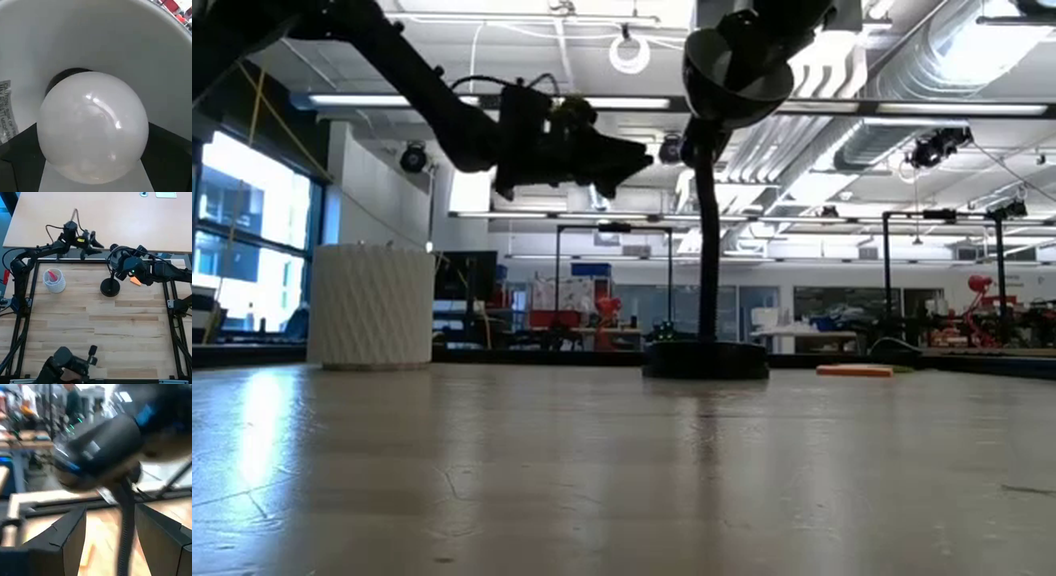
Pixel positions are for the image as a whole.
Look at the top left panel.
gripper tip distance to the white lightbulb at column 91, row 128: 1.4 in.
